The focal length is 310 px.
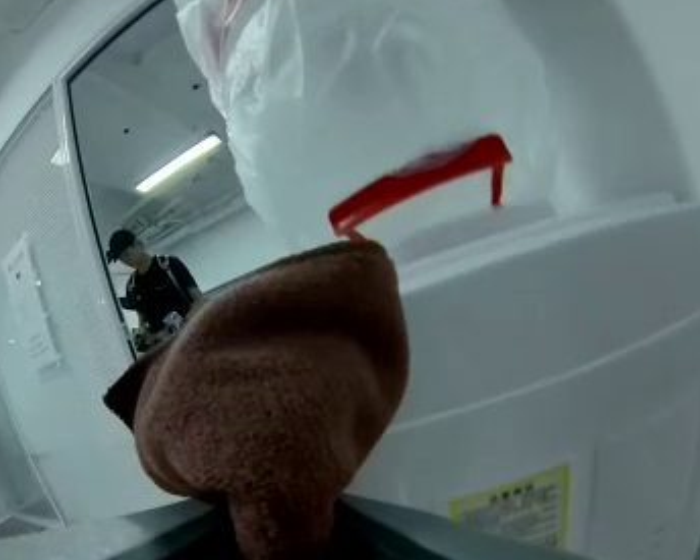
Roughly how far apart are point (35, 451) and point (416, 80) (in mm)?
2320

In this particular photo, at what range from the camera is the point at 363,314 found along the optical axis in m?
0.09

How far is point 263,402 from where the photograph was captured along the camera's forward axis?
6.8 centimetres

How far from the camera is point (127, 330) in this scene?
1.00 meters

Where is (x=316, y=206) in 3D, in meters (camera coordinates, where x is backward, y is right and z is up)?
(-0.195, -0.020, 0.046)

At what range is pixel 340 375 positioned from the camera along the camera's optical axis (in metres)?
0.08

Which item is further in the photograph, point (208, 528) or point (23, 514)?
point (23, 514)

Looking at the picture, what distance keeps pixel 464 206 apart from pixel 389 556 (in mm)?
152

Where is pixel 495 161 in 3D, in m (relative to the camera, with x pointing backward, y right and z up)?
(-0.150, 0.072, 0.059)

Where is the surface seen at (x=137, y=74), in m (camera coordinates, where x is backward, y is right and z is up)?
(-2.410, -1.954, 2.152)

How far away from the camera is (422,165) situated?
6.03 inches

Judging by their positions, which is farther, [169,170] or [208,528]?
[169,170]

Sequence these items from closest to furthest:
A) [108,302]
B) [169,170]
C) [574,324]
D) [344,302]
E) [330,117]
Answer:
[344,302] < [574,324] < [330,117] < [108,302] < [169,170]

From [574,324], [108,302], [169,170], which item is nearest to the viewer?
[574,324]

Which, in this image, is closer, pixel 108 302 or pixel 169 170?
pixel 108 302

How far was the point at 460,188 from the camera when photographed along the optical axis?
160 mm

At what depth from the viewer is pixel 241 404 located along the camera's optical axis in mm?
67

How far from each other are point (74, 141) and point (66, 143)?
0.126ft

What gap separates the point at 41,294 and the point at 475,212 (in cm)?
172.8

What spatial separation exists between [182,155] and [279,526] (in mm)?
3803

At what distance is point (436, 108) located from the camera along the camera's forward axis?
15.4 centimetres

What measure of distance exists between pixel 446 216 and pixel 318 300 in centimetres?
10.2

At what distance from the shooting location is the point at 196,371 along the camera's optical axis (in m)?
0.07
